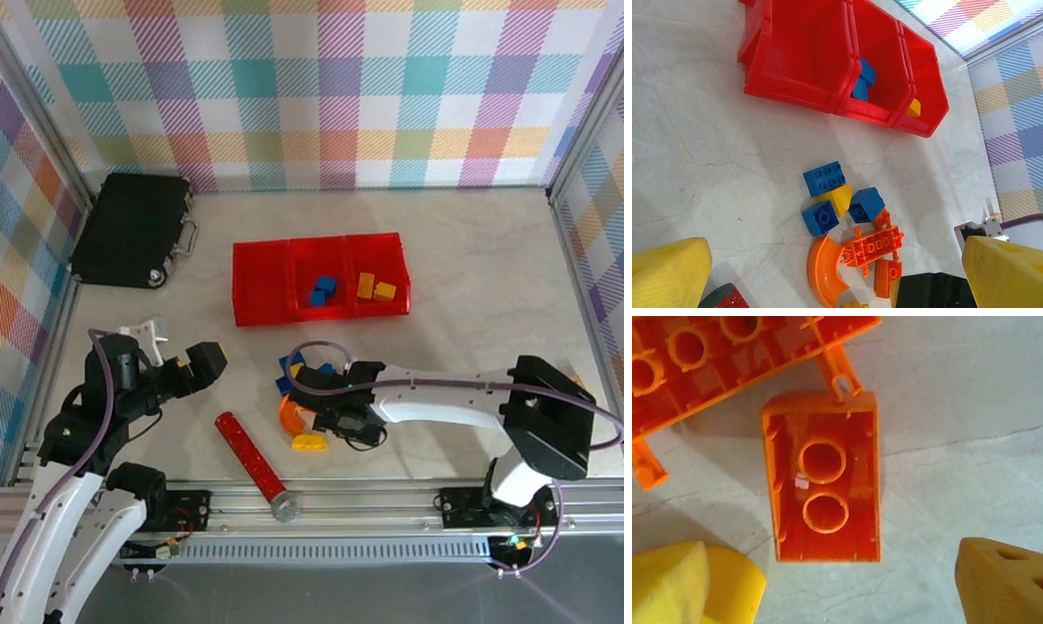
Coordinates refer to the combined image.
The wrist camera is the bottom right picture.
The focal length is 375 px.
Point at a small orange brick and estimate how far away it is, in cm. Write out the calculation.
Position in the image: (822, 489)
Opposite edges: (767, 477), (879, 475)
Apparent size = √((879 − 767)² + (477 − 475)²) = 112 px
Actual size ≈ 3.1 cm
Depth = focal length × actual size / apparent size = 375 × 3.1 / 112 = 10.4 cm
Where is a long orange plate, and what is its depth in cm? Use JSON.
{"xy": [707, 341], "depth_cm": 9.7}
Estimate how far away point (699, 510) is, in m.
0.14
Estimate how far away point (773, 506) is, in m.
0.11
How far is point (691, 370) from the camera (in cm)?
11.9
